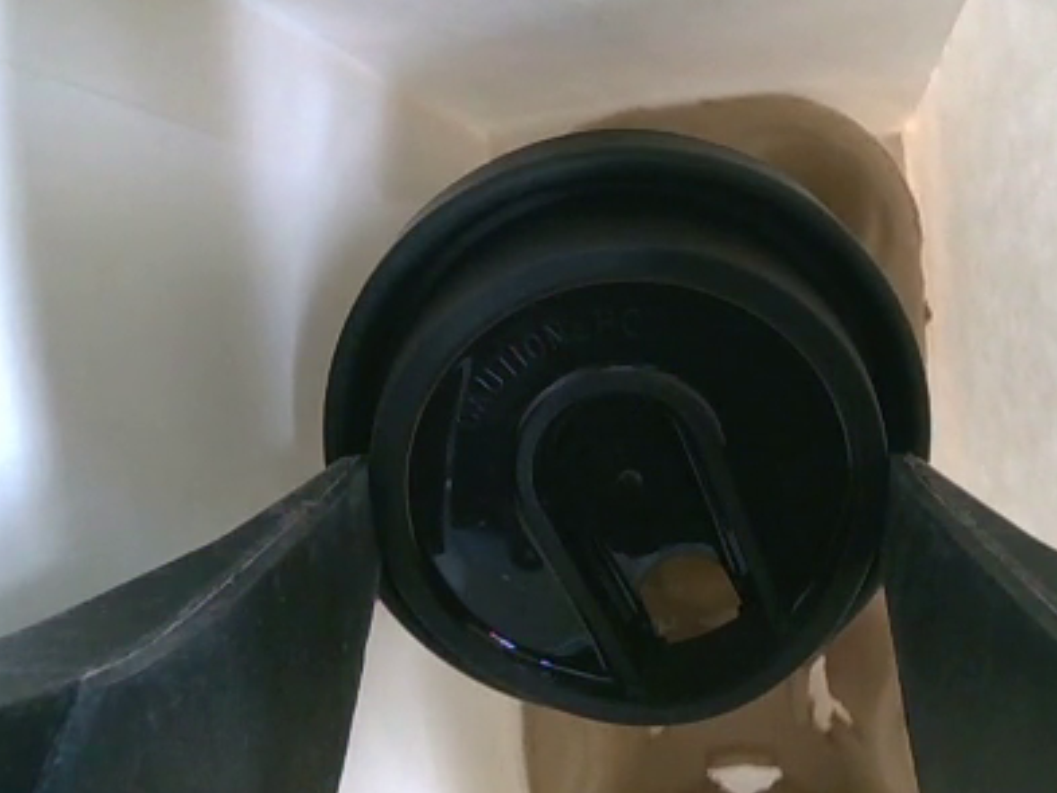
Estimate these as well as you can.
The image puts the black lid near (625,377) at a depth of 0.135m.
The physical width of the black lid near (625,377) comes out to 0.077m.
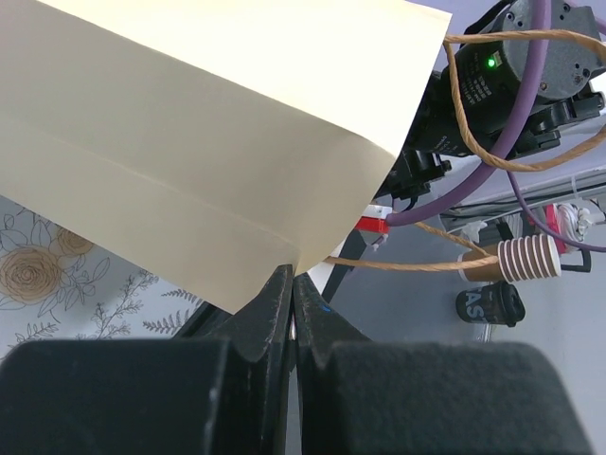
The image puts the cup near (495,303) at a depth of 0.701m.
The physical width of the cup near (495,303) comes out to 0.073m.
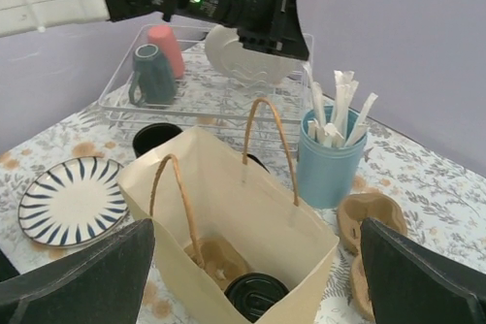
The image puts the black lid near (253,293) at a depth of 0.469m.
